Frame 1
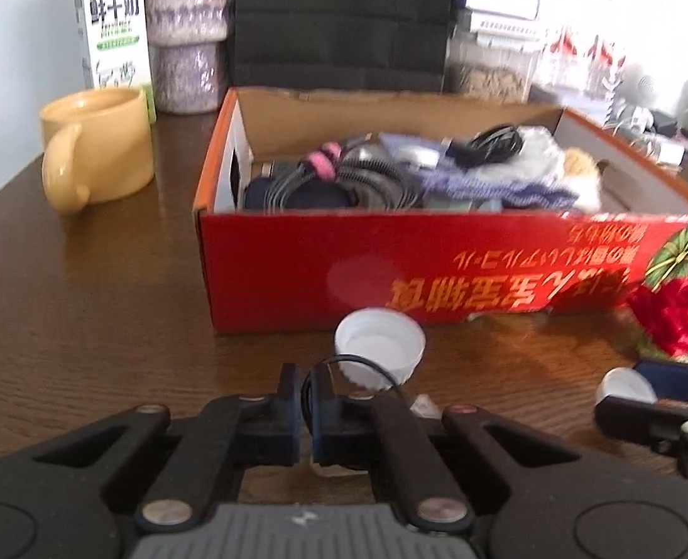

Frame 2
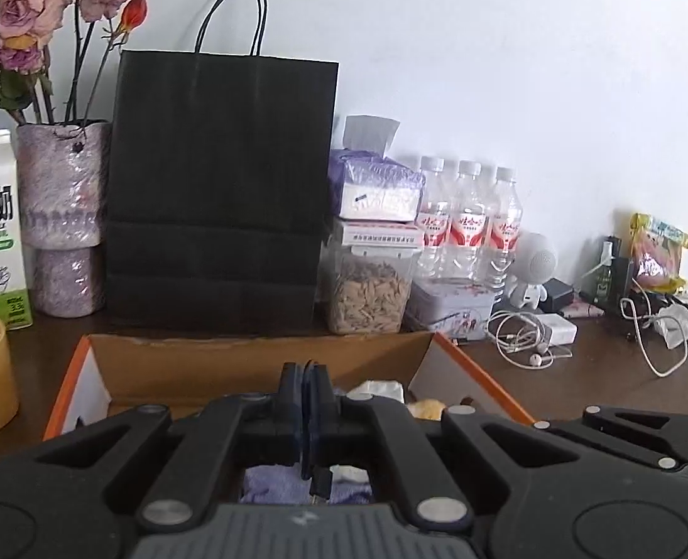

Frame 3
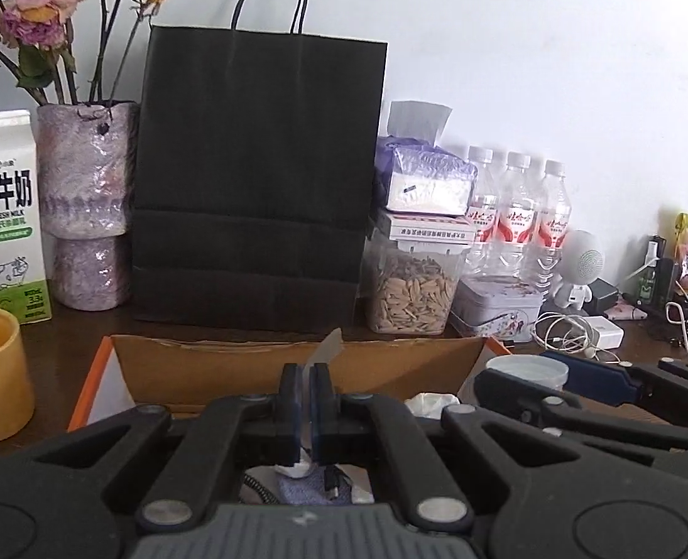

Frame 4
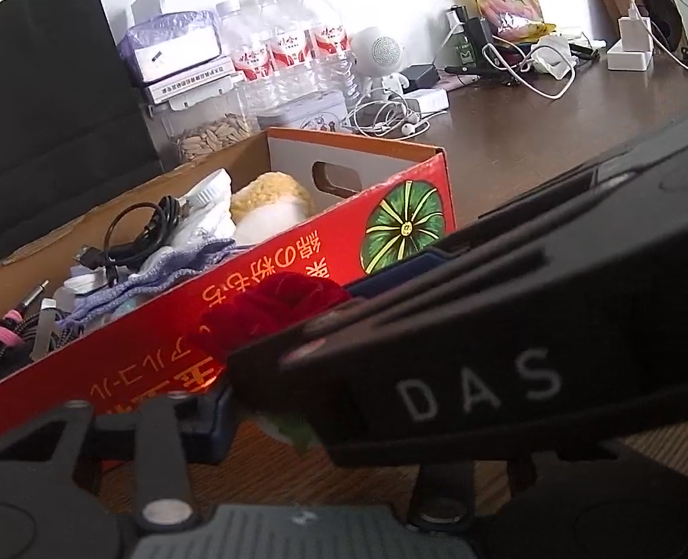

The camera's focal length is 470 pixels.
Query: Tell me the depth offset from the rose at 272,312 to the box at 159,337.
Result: 0.052 m
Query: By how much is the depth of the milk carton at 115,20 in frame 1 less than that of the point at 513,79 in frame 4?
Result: 0.241 m
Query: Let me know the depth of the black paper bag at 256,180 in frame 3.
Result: 0.477 m
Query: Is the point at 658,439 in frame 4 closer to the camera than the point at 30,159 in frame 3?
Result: yes
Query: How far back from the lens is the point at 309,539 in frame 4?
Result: 0.055 m
